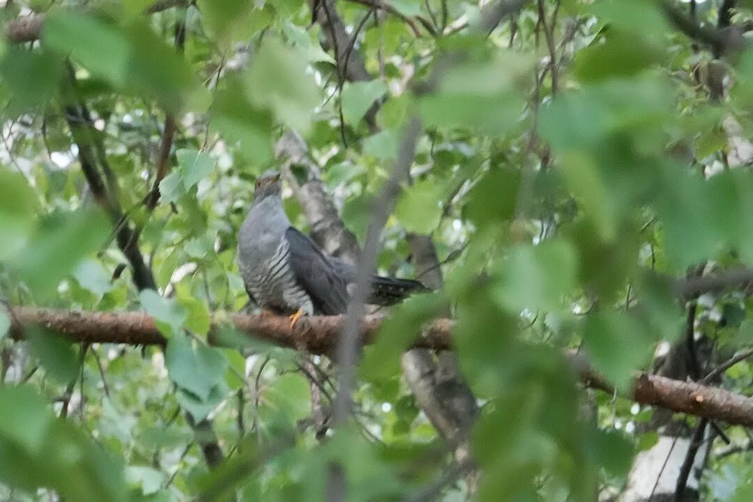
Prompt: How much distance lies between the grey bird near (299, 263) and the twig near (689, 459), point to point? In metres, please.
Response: 0.59 metres

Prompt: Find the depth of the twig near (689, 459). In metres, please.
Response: 1.94 metres

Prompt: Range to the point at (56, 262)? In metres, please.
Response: 1.01 metres

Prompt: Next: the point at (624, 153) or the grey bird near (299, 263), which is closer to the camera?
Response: The point at (624, 153)

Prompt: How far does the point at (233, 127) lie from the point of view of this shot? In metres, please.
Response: 1.03 metres

